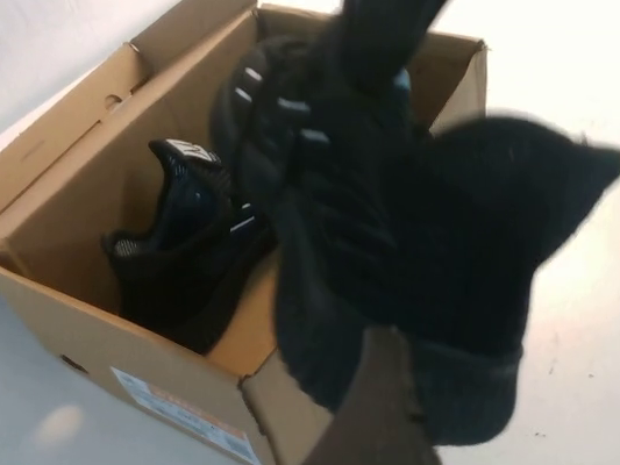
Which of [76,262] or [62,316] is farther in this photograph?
[76,262]

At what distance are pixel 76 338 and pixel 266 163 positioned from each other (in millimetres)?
251

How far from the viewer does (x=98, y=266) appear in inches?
21.27

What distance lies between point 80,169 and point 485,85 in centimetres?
30.4

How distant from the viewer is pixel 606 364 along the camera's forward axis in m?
0.466

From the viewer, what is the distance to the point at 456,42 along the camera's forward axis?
52.2 centimetres

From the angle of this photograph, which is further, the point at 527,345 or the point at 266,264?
the point at 266,264

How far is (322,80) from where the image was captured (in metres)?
0.258

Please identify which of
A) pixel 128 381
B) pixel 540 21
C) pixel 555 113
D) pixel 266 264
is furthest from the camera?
pixel 540 21

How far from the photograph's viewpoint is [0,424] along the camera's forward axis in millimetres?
528

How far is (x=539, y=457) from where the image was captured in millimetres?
433

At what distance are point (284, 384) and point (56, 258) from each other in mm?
209

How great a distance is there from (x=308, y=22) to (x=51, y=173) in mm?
262

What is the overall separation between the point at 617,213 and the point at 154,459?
390 millimetres

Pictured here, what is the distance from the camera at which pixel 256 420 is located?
38.6 centimetres

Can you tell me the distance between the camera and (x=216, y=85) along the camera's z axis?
600mm

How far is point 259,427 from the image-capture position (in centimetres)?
39.2

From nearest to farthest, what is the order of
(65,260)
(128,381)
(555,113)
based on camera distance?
(128,381), (65,260), (555,113)

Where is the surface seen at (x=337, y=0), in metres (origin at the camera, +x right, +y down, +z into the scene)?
(0.033, -0.278, 0.847)

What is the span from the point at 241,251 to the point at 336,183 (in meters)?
0.289

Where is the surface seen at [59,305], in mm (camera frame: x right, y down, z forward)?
(-149, 43, 424)

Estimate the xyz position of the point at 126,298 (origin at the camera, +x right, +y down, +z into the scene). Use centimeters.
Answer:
(-13.3, 4.8, 51.4)
